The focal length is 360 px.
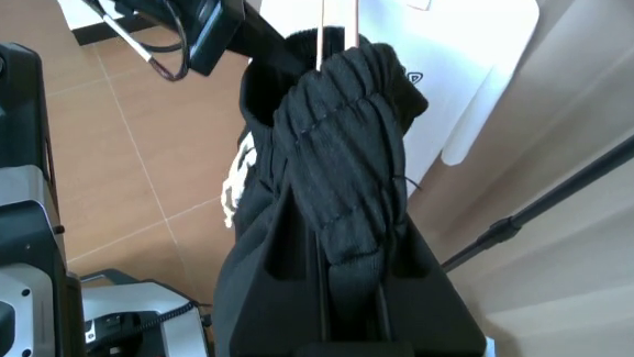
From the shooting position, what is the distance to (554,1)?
0.632 meters

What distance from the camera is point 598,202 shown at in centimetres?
74.3

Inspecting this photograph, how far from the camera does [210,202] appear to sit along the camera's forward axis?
1.411 meters

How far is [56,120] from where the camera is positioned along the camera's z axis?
1472 mm

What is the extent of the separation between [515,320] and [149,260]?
1213 millimetres

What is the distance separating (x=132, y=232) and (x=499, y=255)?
124.2 centimetres

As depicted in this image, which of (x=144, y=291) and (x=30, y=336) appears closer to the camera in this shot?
(x=30, y=336)

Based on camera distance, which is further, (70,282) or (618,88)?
(618,88)

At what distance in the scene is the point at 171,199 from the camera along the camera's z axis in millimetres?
1390

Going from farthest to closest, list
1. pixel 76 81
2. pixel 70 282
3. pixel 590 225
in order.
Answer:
pixel 76 81, pixel 590 225, pixel 70 282

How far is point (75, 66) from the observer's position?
1641mm

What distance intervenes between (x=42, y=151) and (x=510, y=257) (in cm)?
110.4

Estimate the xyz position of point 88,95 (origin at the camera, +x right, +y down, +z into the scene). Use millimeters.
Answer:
(-1032, -378, 1572)

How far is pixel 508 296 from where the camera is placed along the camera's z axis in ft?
3.490

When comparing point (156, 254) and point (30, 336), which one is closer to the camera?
point (30, 336)

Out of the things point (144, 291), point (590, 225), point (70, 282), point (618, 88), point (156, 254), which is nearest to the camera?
point (70, 282)

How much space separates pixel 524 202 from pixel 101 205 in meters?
1.397

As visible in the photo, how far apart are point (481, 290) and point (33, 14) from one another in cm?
238.5

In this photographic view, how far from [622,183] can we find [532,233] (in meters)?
0.266

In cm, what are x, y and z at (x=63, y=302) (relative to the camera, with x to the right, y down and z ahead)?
(-28.7, 14.0, 38.9)

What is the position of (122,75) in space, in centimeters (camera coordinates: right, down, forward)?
(-92.7, -49.3, 166.7)

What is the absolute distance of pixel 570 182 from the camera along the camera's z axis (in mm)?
458

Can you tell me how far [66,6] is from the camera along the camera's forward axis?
158.6 cm
